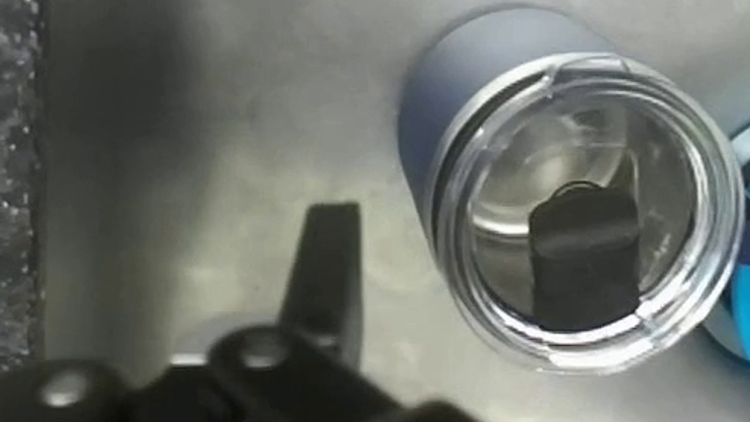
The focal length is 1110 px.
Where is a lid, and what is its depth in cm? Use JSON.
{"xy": [589, 208], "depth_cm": 31.9}
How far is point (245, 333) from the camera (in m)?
0.117
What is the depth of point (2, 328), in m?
0.271
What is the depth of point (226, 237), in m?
0.409
